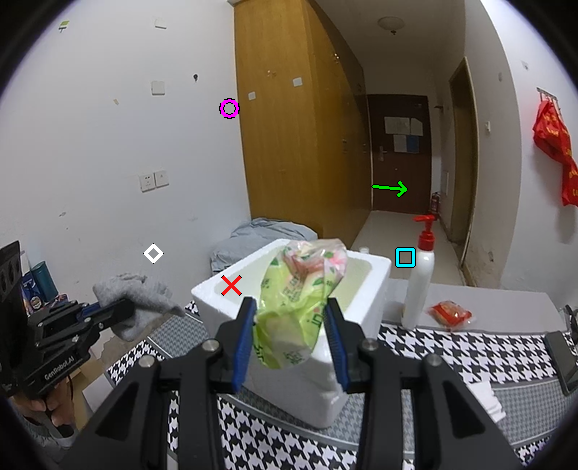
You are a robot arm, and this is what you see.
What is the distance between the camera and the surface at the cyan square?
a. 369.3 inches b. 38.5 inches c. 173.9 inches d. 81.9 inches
d. 81.9 inches
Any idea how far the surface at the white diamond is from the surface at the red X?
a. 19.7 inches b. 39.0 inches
b. 39.0 inches
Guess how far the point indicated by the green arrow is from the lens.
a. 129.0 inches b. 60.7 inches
a. 129.0 inches
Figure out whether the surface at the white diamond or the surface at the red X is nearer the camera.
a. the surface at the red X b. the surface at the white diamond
a. the surface at the red X
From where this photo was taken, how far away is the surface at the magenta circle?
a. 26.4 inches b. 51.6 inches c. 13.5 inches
b. 51.6 inches
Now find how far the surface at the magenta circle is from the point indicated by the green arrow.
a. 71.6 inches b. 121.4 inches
b. 121.4 inches
